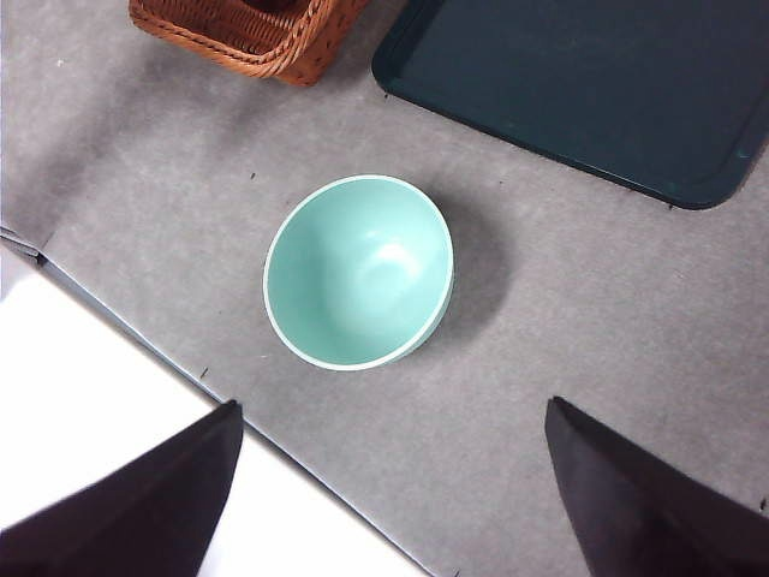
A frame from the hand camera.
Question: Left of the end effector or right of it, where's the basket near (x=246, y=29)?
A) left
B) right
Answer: A) left

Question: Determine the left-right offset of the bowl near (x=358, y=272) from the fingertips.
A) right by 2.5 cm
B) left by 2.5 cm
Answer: B) left by 2.5 cm

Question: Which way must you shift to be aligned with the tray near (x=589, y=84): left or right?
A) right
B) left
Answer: A) right

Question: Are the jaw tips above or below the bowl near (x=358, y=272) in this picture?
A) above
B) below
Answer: B) below

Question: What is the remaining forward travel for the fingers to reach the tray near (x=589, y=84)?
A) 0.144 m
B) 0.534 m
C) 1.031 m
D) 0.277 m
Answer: D) 0.277 m

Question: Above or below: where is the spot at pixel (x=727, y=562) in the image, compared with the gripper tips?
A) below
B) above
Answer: A) below

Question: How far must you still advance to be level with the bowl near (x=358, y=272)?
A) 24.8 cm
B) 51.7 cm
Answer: A) 24.8 cm

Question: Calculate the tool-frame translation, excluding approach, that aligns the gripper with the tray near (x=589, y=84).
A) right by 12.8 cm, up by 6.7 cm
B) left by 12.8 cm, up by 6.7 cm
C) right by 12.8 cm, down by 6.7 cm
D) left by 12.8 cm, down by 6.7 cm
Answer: A) right by 12.8 cm, up by 6.7 cm

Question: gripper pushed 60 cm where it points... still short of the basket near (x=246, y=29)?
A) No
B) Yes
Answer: A) No

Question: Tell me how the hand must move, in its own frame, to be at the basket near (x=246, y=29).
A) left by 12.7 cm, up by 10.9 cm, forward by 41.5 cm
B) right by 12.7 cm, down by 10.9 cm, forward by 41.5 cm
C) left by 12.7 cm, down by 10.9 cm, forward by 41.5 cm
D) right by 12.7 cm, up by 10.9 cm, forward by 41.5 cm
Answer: A) left by 12.7 cm, up by 10.9 cm, forward by 41.5 cm

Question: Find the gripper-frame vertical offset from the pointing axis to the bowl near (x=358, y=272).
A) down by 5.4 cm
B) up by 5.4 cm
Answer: A) down by 5.4 cm

